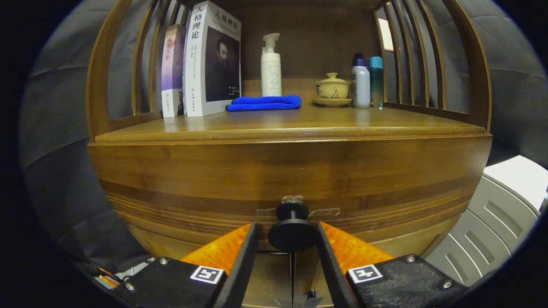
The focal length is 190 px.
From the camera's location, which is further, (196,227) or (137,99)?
(137,99)

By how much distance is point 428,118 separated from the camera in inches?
7.63

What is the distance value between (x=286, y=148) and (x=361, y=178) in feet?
0.24

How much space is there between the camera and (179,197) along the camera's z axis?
6.64 inches

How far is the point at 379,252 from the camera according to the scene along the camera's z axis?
78mm

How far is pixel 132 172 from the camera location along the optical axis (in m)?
0.17

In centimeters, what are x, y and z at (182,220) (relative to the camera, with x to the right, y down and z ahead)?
(-10.3, 8.6, 17.8)

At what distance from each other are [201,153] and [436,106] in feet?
1.23

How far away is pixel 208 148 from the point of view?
150mm

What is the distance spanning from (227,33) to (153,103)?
0.23m

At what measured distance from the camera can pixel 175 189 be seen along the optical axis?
0.17m

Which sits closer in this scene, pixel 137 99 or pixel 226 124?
pixel 226 124

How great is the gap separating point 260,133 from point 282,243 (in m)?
0.10

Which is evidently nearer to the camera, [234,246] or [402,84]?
[234,246]

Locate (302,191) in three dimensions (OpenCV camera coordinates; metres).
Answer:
(0.024, 0.036, 0.154)

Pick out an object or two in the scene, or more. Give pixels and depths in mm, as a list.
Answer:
- saucer (332, 102): 346 mm
- white pump bottle (270, 69): 349 mm
- countertop stand books (204, 63): 264 mm
- wooden countertop (382, 124): 145 mm
- folded blue cloth (264, 102): 330 mm

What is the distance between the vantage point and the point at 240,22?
356 millimetres

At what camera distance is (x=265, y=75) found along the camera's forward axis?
0.36m
